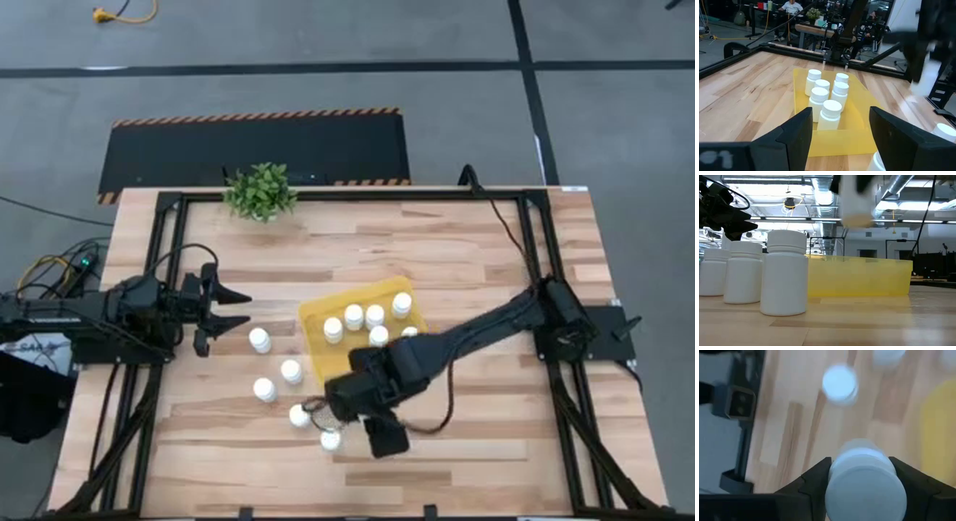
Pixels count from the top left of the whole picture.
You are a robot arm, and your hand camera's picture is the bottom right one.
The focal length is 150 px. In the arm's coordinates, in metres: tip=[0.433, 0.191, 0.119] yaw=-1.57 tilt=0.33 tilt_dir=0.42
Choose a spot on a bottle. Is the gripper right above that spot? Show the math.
Bottle: pixel (864, 480)
Going straight down, the gripper lands at: (859, 462)
Gap right in the image ≈ 0.004 m
Gap up in the image ≈ 0.003 m
Image right, in the arm's axes = (cos(yaw), sin(yaw)) = (cos(-1.57), sin(-1.57)) = (0.001, -1.000)
Image up, in the arm's axes = (-sin(yaw), cos(yaw)) = (1.000, 0.001)
Move = gap right · image right + gap up · image up = 0.004 · (0.001, -1.000) + 0.003 · (1.000, 0.001) = (0.003, -0.004) m
Target = tip + move = (0.433, 0.191) + (0.003, -0.004) = (0.436, 0.187) m
Distance to move = √(0.003² + (-0.004)²) = 0.005 m
Lined up (within 0.02 m)? 0.005 < 0.02, so yes
